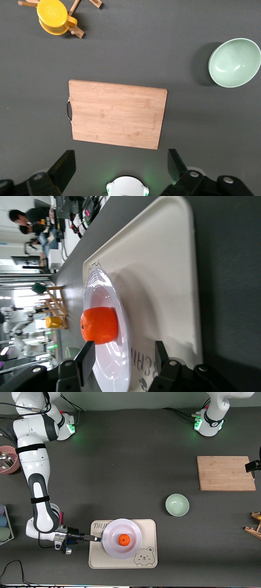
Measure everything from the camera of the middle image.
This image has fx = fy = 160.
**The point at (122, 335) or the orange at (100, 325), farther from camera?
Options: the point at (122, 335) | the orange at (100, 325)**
the orange at (100, 325)

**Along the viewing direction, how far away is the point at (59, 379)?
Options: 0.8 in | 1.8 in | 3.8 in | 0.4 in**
3.8 in

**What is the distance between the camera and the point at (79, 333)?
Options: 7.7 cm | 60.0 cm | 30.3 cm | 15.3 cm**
60.0 cm

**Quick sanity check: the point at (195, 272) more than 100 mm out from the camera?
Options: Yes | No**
Yes

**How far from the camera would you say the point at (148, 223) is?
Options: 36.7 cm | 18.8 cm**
18.8 cm

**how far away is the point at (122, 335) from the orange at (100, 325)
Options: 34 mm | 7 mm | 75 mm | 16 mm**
75 mm

